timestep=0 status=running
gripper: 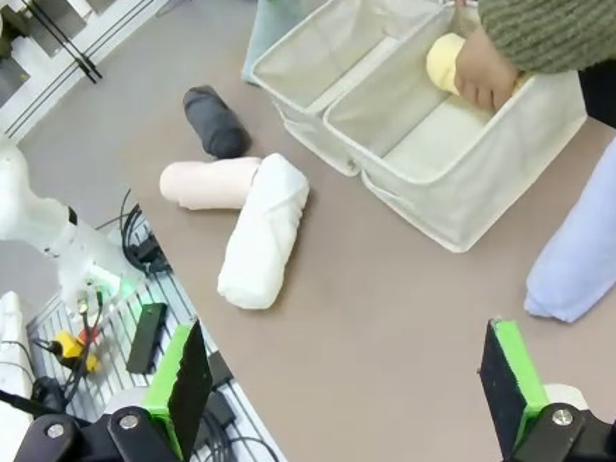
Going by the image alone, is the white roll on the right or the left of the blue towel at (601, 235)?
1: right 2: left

2

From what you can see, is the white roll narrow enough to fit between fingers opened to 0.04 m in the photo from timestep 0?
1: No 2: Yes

1

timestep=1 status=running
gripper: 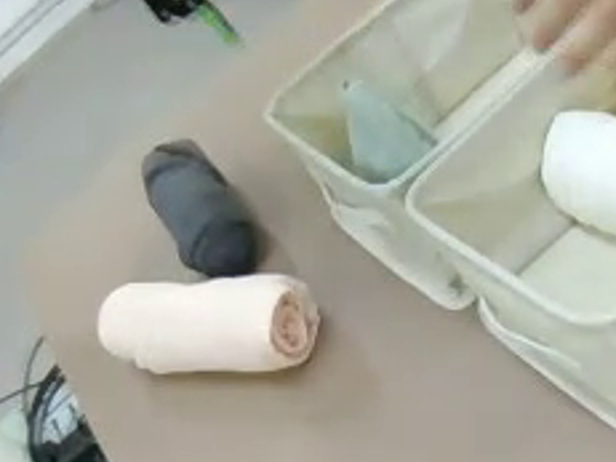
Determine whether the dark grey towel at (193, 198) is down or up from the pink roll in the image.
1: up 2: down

1

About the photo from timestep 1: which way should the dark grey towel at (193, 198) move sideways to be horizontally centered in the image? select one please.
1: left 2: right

2

